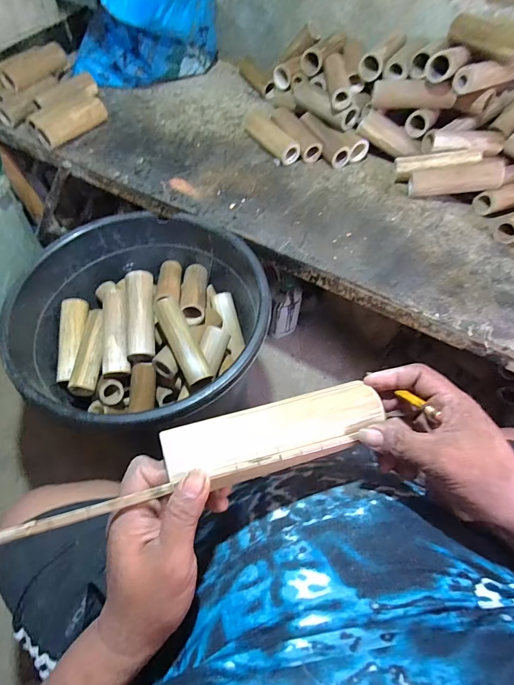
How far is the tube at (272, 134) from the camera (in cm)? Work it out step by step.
Opposite edges: (247, 114), (296, 161)
Physical size: about 17.1 cm
Size in the image = sqrt((296 - 247)^2 + (161 - 114)^2) = 68 px
Focal length: about 360 px
Depth = focal length * physical size / size in the image = 360 * 17.1 / 68 = 90.5 cm
